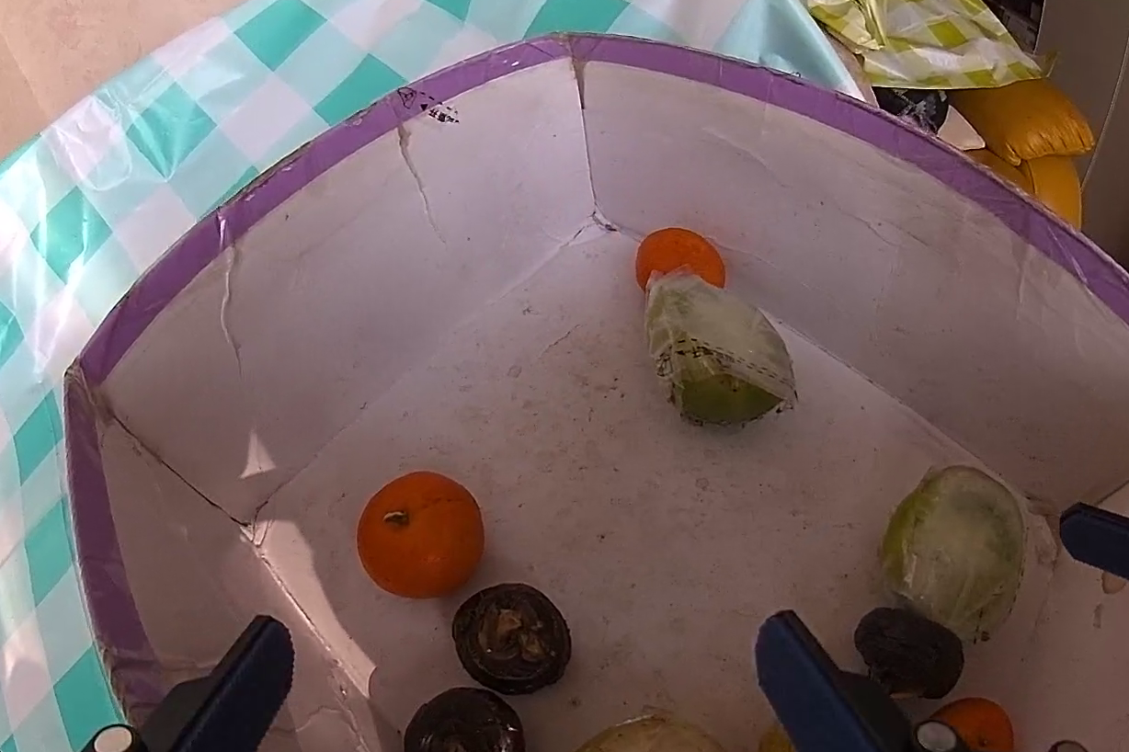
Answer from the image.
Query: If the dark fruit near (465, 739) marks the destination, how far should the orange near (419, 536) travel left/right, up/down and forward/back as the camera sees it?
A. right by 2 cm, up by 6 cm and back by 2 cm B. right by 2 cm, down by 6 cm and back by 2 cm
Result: B. right by 2 cm, down by 6 cm and back by 2 cm
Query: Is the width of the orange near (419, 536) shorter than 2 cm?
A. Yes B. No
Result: B. No
